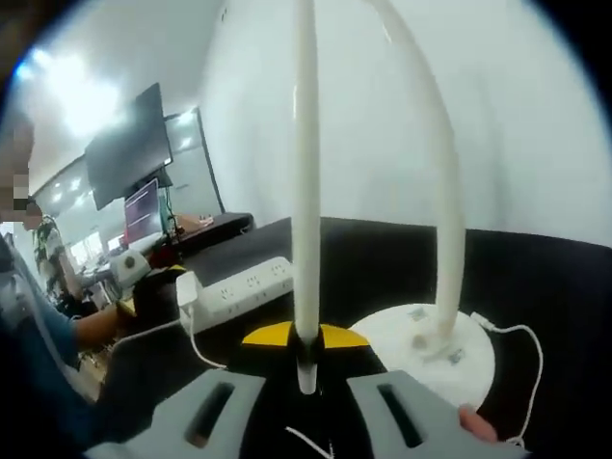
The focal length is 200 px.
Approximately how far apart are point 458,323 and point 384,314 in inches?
3.06

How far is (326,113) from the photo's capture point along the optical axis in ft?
1.716

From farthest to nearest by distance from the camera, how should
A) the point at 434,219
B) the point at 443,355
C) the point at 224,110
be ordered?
the point at 224,110 > the point at 434,219 > the point at 443,355

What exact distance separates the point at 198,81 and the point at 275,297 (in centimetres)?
281.1

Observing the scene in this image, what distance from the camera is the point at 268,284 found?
0.957 feet

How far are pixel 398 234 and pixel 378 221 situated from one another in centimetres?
12.8

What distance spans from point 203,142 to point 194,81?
91.7 centimetres

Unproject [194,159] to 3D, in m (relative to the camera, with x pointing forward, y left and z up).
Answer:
(2.424, 1.556, 0.978)

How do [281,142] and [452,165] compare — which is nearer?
[452,165]

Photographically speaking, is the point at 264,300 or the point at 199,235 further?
the point at 199,235

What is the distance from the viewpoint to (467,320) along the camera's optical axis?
126mm

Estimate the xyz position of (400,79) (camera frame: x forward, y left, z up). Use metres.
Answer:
(0.299, -0.191, 0.306)

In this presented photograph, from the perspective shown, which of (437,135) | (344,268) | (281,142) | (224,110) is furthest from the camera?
(224,110)

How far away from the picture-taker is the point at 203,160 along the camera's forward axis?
2.488 m

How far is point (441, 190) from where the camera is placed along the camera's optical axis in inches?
3.56

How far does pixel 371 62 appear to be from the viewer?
326 millimetres

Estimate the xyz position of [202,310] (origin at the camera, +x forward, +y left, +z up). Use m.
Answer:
(0.226, 0.134, -0.105)

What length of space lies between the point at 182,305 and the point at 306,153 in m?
0.227

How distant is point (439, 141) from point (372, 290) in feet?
0.696

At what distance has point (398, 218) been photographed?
463mm

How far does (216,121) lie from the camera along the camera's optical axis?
1611 millimetres

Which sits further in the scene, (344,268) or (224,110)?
(224,110)

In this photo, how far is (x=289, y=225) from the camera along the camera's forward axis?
2.517 feet
